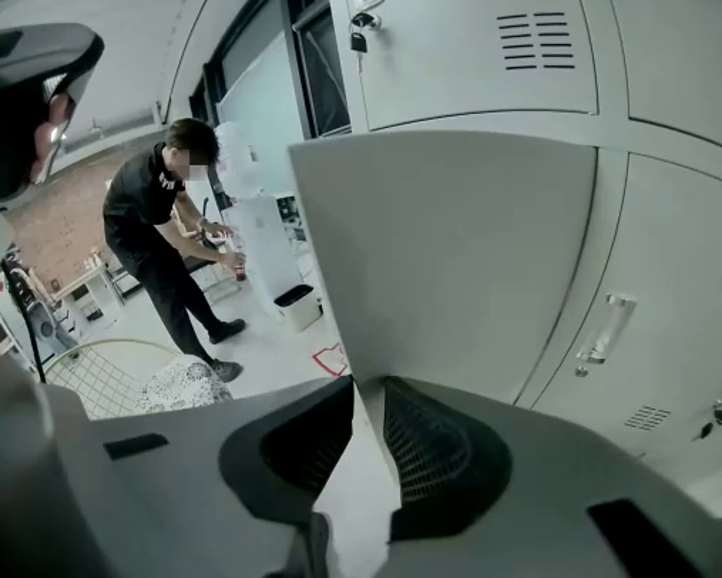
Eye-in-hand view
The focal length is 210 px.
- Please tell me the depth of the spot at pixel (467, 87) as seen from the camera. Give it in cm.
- Approximately 15.0 centimetres
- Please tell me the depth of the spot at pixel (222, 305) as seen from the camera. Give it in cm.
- Approximately 193.5 centimetres
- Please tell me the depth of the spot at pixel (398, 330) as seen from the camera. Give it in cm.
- Approximately 10.6 centimetres
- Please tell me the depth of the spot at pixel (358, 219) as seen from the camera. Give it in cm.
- Approximately 8.4 centimetres
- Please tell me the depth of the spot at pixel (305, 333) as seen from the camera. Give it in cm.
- Approximately 139.9 centimetres
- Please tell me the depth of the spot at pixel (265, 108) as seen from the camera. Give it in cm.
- Approximately 135.7 centimetres
